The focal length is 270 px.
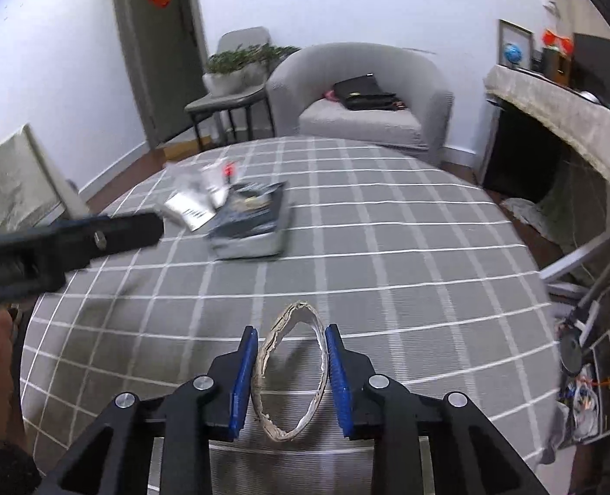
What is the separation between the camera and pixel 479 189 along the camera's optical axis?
0.256 meters

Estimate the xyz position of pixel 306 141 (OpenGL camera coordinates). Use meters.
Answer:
(0.003, 0.149, -0.355)

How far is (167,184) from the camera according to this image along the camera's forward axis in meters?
0.302

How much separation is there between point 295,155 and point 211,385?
11.71 inches

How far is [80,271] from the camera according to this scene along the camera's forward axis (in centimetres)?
19.8

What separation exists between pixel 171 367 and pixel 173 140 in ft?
8.445

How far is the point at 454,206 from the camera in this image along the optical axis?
23.2 centimetres

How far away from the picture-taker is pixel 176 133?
7.465ft

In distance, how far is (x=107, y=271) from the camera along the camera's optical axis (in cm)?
19.6

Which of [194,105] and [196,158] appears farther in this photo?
[194,105]

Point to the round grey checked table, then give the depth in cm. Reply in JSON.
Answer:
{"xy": [421, 299], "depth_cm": 15.9}

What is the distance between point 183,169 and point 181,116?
2.634 meters

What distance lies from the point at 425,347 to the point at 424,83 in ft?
3.465

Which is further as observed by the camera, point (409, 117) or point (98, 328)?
point (409, 117)

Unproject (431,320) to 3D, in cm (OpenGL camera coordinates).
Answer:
(7.9, -4.4, -14.7)

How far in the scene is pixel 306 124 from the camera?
974 millimetres

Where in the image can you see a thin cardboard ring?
(280, 434)

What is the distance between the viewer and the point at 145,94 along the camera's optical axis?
69.54 inches

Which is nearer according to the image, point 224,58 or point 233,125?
point 224,58
